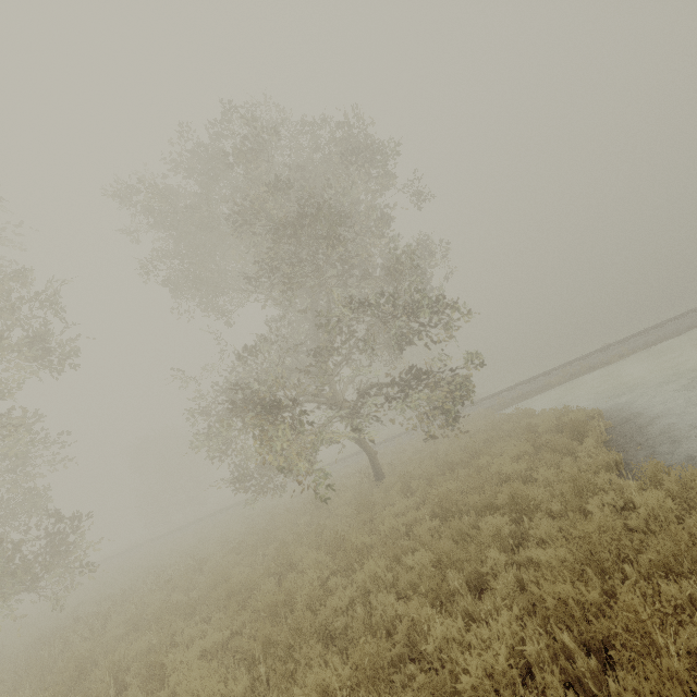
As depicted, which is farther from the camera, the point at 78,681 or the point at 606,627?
the point at 78,681

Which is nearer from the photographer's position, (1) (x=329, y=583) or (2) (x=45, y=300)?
(1) (x=329, y=583)

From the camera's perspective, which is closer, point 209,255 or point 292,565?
point 292,565

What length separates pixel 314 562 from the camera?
779 cm

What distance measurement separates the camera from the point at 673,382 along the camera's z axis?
12156 millimetres

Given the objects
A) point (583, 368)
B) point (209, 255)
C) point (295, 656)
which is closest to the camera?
point (295, 656)

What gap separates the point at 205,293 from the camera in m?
16.8

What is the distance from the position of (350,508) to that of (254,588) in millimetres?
4102

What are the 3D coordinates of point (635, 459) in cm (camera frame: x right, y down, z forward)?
(591, 228, 718)

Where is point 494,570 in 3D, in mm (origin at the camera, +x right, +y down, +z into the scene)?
(2061, 3118, 4902)

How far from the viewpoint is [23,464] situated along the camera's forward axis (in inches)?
527

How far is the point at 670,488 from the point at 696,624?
2.52 meters

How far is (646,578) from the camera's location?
11.8 ft

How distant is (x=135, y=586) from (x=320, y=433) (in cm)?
1064

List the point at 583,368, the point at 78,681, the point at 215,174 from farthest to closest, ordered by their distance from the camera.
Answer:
the point at 583,368 → the point at 215,174 → the point at 78,681

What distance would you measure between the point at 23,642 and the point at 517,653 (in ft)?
56.6

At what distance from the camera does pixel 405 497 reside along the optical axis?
10133 millimetres

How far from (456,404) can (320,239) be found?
694 centimetres

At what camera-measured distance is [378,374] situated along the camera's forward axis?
1080 centimetres

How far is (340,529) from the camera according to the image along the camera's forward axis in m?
10.0
